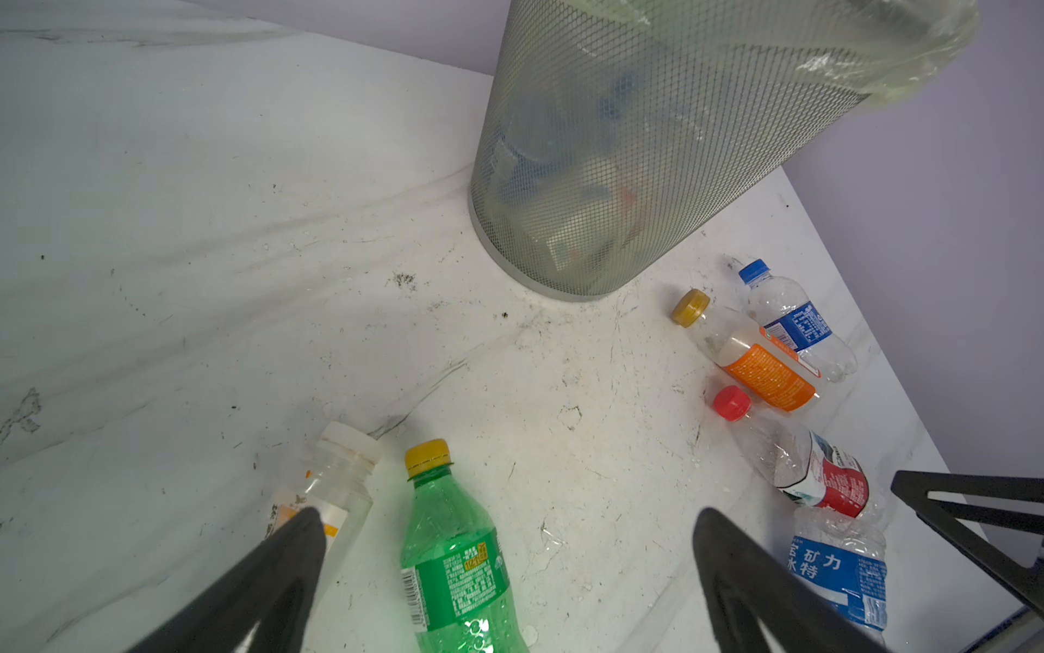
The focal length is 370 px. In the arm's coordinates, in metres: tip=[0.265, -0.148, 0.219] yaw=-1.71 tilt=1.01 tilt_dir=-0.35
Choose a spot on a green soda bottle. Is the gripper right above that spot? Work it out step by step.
Green soda bottle: pixel (452, 559)
Going straight down, the gripper lands at: (427, 540)
Offset right in the image ≈ 0.014 m
Offset up in the image ≈ -0.008 m
Image right, in the arm's axes = (cos(yaw), sin(yaw)) = (cos(-1.71), sin(-1.71)) = (-0.139, -0.990)
Image up, in the arm's axes = (-sin(yaw), cos(yaw)) = (0.990, -0.139)
Move = offset right × image right + offset up × image up = 0.014 × (-0.139, -0.990) + (-0.008) × (0.990, -0.139) = (-0.010, -0.013) m
Target = tip + move = (0.265, -0.148) + (-0.010, -0.013) = (0.255, -0.161) m
Length of the move = √((-0.010)² + (-0.013)²) = 0.016 m
Lined up (within 0.02 m)? 0.016 < 0.02, so yes
